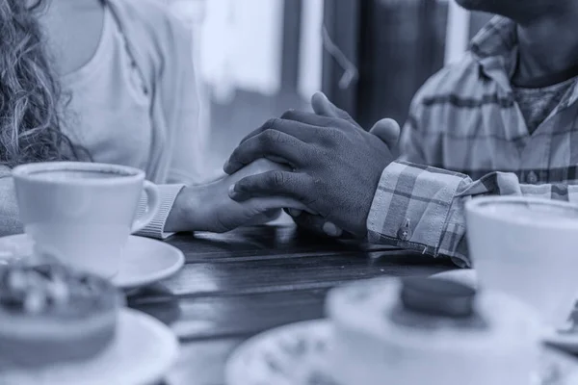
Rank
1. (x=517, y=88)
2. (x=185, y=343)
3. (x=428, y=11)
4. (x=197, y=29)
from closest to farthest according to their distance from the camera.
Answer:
(x=185, y=343), (x=517, y=88), (x=428, y=11), (x=197, y=29)

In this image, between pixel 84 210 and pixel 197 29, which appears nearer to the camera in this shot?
pixel 84 210

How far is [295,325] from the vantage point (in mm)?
491

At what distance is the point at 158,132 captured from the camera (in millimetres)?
1445

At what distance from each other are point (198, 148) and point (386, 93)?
1543 millimetres

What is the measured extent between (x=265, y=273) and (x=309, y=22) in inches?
112

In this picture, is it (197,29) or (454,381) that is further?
(197,29)

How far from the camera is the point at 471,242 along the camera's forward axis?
561mm

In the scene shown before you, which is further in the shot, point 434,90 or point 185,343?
point 434,90

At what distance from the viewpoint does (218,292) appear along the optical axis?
2.14 feet

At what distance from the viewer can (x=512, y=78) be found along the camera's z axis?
1502mm

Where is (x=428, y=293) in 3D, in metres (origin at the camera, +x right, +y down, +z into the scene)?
(0.09, 0.06, 0.40)

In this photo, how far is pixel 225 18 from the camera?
14.0ft

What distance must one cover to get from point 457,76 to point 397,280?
126 cm

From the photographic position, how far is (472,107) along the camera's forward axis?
153cm

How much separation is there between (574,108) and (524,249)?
916mm

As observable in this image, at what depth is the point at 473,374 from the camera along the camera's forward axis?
0.37m

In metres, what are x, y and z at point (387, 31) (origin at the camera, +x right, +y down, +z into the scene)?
(0.45, -0.73, 2.86)

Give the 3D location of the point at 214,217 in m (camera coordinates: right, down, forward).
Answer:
(-0.11, 0.04, 0.96)

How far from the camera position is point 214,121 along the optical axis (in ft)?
16.0

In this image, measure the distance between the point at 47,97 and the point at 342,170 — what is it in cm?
57

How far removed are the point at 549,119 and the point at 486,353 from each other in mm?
1075

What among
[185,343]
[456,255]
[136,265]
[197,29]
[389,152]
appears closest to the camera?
[185,343]
